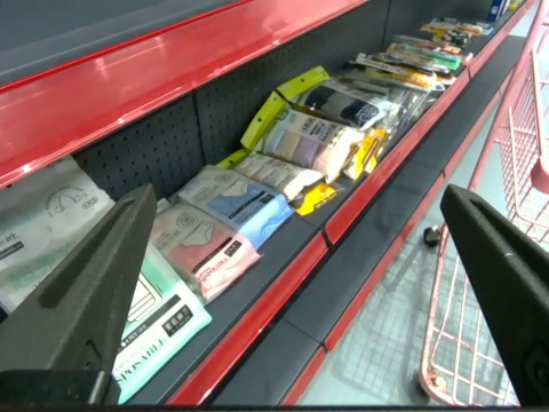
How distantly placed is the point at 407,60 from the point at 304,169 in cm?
71.0

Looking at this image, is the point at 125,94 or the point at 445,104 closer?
the point at 125,94

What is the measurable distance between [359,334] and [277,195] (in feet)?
1.951

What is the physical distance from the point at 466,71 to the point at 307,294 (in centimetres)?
83.9

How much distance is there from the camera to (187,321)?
50.6 cm

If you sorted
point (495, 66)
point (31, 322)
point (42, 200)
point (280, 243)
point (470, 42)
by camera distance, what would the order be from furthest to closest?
point (495, 66)
point (470, 42)
point (280, 243)
point (42, 200)
point (31, 322)

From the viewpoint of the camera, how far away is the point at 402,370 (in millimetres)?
1001

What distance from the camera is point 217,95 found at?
0.763 meters

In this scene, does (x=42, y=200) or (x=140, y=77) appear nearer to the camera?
(x=140, y=77)

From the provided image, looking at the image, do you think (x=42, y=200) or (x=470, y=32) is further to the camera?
(x=470, y=32)

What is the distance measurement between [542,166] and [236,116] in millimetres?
573

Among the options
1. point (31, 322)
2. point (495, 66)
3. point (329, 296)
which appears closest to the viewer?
point (31, 322)

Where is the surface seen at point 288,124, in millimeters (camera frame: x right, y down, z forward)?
(30, -175, 807)

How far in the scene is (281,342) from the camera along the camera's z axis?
36.68 inches

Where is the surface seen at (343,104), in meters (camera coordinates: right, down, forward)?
(0.146, -0.214, 0.799)

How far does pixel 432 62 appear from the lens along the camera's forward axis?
3.831ft

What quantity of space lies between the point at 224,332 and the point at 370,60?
909mm

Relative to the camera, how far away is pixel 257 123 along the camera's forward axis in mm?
842

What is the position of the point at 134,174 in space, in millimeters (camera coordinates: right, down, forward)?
(-253, -57, 680)

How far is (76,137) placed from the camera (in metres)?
0.201

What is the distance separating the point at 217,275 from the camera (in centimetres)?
56.2

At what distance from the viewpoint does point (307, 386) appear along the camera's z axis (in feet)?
3.016

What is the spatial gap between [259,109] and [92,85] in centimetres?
68.9
